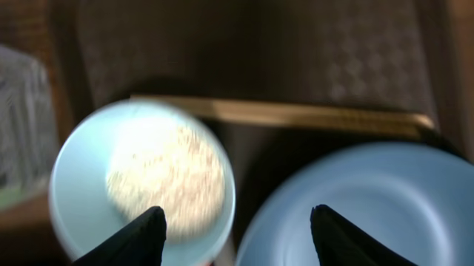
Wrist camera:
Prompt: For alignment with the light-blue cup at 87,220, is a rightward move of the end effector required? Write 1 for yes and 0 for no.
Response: 0

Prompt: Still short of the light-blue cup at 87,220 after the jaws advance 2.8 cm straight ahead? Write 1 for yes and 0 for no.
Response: 1

